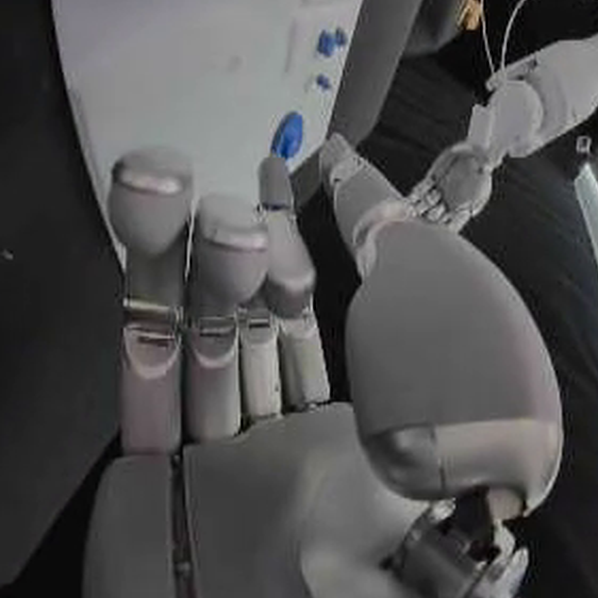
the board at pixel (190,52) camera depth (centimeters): 16
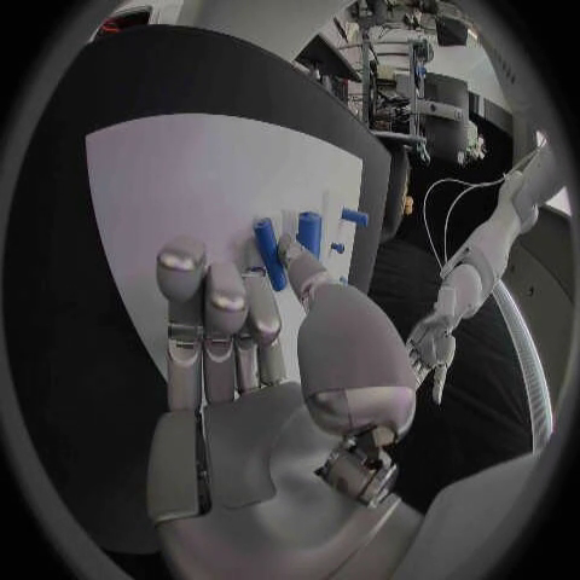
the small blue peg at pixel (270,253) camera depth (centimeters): 14
